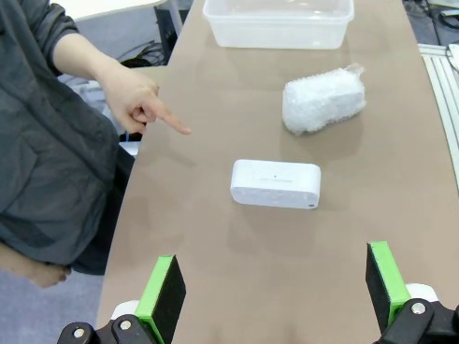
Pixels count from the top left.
What's the wrapped clock at 323,101's width, in millimeters? 91 millimeters
how long is the wrapped clock at 323,101 actually, not in the image
Use millimeters. 154 millimeters
What would a ruler say the white clock at 276,183 is, lengthwise, in millimeters? 131 millimeters
Along the viewing direction, how far away is the white clock at 276,183, in millimeters? 495 millimeters
Any idea how far the white clock at 276,183 is from the wrapped clock at 323,101, in millimeters? 177 millimeters
